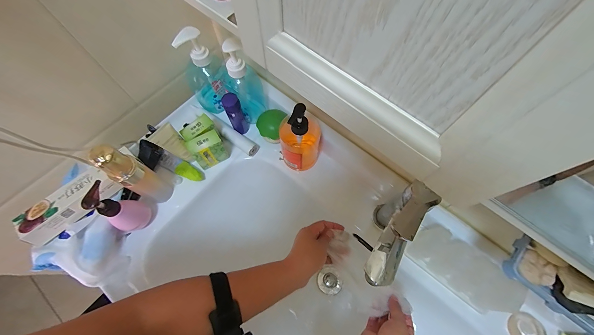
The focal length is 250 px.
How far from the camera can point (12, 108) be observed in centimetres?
43.0

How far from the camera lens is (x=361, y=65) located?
0.566ft

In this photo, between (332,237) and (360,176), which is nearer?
(332,237)

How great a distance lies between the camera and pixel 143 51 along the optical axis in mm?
539

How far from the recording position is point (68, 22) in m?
0.399

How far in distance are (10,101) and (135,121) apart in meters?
0.183

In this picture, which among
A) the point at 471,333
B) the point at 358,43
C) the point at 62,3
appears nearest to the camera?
the point at 358,43

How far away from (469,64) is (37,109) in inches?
25.94

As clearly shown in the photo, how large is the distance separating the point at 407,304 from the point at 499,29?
1.454 feet

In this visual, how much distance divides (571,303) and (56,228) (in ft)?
2.345

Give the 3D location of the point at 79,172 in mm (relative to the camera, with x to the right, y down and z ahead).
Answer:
(-406, 9, 470)

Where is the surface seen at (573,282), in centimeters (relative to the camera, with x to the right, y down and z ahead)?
(30.3, 12.6, 27.8)

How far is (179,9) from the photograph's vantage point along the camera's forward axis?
50.5 centimetres

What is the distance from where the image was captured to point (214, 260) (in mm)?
510

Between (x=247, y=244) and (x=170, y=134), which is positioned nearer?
(x=170, y=134)

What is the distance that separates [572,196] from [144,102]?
35.75 inches

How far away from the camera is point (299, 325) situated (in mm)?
534

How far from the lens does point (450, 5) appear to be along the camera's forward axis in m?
0.112

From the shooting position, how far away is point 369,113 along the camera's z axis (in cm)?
19.1

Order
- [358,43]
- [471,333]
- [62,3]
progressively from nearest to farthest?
[358,43] → [62,3] → [471,333]

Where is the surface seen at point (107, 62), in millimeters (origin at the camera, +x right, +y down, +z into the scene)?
(-372, -206, 497)

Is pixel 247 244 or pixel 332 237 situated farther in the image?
pixel 247 244

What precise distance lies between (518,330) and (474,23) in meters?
0.554
